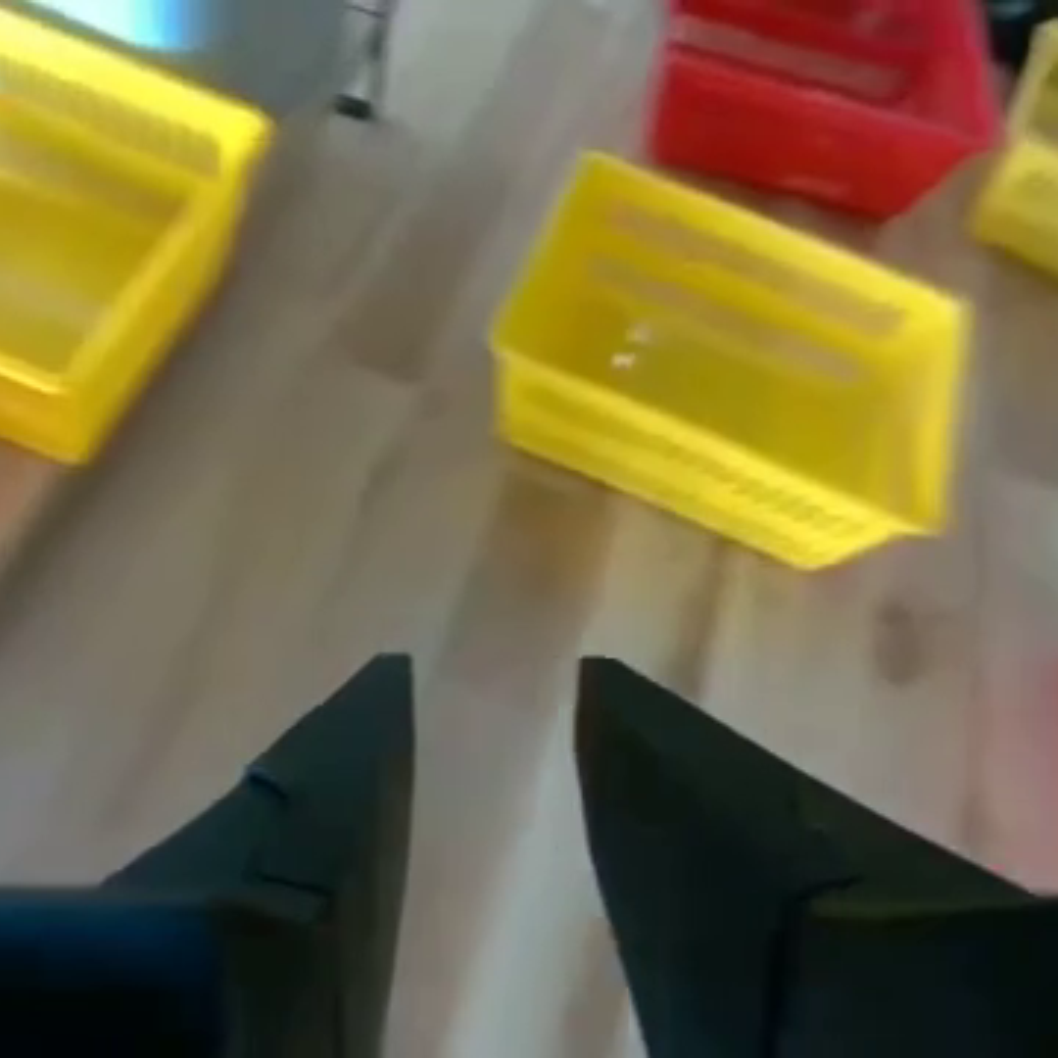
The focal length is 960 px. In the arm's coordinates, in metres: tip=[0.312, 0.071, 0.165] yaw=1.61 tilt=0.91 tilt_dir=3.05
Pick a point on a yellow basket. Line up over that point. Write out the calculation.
Yellow basket: pixel (727, 362)
Going straight down, the gripper lands at: (363, 946)
Gap right in the image ≈ 0.142 m
Gap up in the image ≈ 0.225 m
Image right, in the arm's axes = (cos(yaw), sin(yaw)) = (cos(1.61), sin(1.61)) = (-0.039, 0.999)
Image up, in the arm's axes = (-sin(yaw), cos(yaw)) = (-0.999, -0.039)
Move = gap right · image right + gap up · image up = 0.142 · (-0.039, 0.999) + 0.225 · (-0.999, -0.039) = (-0.230, 0.133) m
Target = tip + move = (0.312, 0.071) + (-0.230, 0.133) = (0.082, 0.204) m
Length of the move = √((-0.230)² + 0.133²) = 0.266 m
Lined up already (within 0.02 m)? 0.266 ≥ 0.02, so no
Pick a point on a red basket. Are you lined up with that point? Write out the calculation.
Red basket: pixel (824, 101)
Going straight down, the gripper lands at: (363, 946)
Gap right in the image ≈ 0.180 m
Gap up in the image ≈ 0.328 m
Image right, in the arm's axes = (cos(yaw), sin(yaw)) = (cos(1.61), sin(1.61)) = (-0.039, 0.999)
Image up, in the arm's axes = (-sin(yaw), cos(yaw)) = (-0.999, -0.039)
Move = gap right · image right + gap up · image up = 0.180 · (-0.039, 0.999) + 0.328 · (-0.999, -0.039) = (-0.335, 0.167) m
Target = tip + move = (0.312, 0.071) + (-0.335, 0.167) = (-0.023, 0.238) m
Length of the move = √((-0.335)² + 0.167²) = 0.374 m
Lined up (within 0.02 m)? 0.374 ≥ 0.02, so no
